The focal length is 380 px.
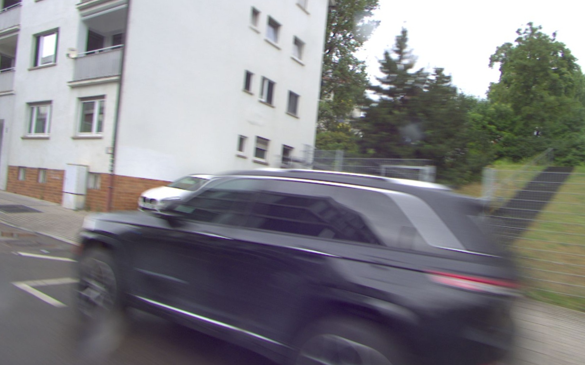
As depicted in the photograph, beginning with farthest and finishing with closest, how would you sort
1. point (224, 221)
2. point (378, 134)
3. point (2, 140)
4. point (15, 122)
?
point (2, 140), point (15, 122), point (378, 134), point (224, 221)

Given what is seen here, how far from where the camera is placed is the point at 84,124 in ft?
49.1

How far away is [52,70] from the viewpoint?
15791 mm

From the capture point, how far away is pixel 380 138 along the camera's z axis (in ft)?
39.3

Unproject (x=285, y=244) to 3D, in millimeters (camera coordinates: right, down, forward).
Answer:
(-53, 460, 2950)

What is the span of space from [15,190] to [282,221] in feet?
58.7

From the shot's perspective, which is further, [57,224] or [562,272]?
[57,224]

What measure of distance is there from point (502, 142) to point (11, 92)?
34271 millimetres

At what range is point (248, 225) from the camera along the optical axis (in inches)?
126

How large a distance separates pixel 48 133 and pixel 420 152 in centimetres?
1429

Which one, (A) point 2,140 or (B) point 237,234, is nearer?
(B) point 237,234

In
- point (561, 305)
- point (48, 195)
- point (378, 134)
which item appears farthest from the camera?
point (48, 195)

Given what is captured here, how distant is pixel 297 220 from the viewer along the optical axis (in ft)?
9.89

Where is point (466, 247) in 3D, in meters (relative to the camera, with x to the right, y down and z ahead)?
(1.07, 0.39, 2.27)

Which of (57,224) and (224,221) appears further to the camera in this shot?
(57,224)

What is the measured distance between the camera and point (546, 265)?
29.4 ft

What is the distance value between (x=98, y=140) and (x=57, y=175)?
2.79m

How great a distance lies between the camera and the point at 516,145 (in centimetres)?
3224

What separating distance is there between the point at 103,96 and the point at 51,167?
12.5 ft

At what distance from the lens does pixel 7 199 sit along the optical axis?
14.2 meters

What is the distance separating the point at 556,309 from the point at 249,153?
44.9ft

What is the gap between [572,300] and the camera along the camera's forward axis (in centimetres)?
733

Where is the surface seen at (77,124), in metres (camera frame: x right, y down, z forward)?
(-7.75, -2.00, 14.63)
